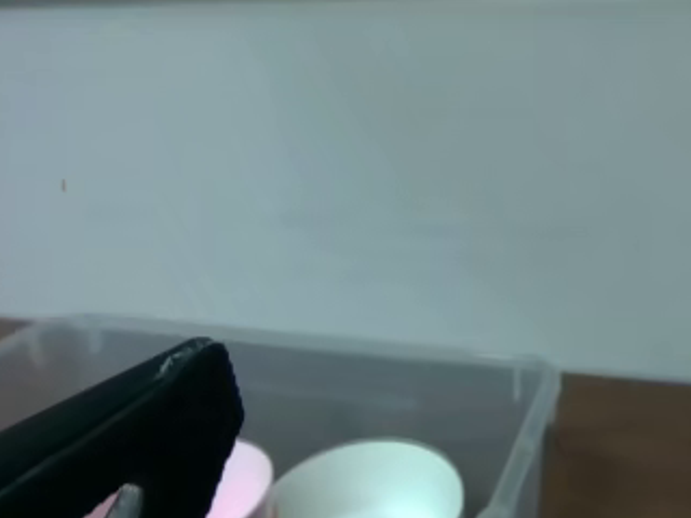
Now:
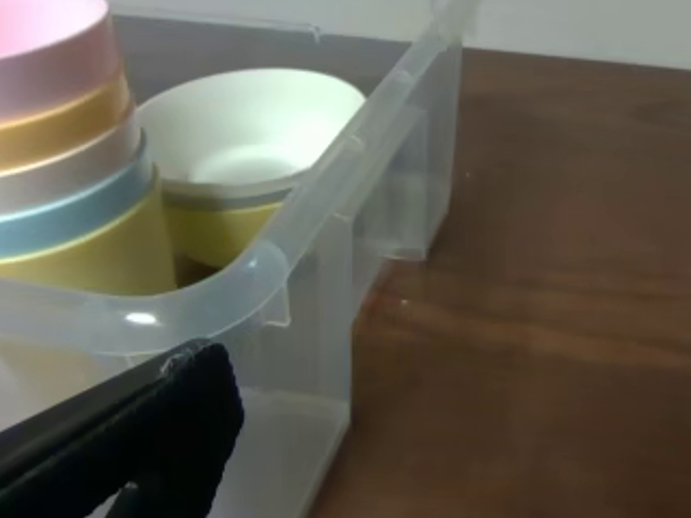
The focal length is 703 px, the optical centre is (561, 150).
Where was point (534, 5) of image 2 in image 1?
[603, 331]
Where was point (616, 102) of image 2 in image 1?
[684, 428]
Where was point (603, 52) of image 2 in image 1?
[669, 372]
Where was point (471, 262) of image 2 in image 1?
out of view
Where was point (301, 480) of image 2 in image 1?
out of view
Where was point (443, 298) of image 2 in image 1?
out of view
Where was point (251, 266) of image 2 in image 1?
out of view
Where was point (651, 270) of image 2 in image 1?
out of view
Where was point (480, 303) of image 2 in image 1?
out of view
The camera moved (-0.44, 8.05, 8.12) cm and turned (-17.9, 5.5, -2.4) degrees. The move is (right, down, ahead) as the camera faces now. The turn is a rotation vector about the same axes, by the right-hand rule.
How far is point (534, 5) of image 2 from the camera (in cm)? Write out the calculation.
Match in image 1: (603, 331)
Lens distortion: small
With the camera's turn undone = (603, 331) rotated by (17.9, -5.5, 2.4) degrees = (532, 107)
Shift in y = 107 − 5 = 102 px
Pixels from centre = 107 − 150 = -43 px
Depth = (focal length × move down − pixels from centre × move ahead) / shift = (703 × 8.05 − (-43) × 8.12) / 102 = (5659.15 − (-349.16)) / 102 = 6008.31 / 102 = 58.9 cm
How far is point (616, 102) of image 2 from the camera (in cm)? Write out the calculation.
Match in image 1: (684, 428)
Lens distortion: small
With the camera's turn undone = (684, 428) rotated by (17.9, -5.5, 2.4) degrees = (603, 197)
Shift in y = 197 − 102 = 95 px
Pixels from centre = 197 − 150 = 47 px
Depth = (focal length × move down − pixels from centre × move ahead) / shift = (703 × 8.05 − 47 × 8.12) / 95 = (5659.15 − 381.64) / 95 = 5277.51 / 95 = 55.6 cm
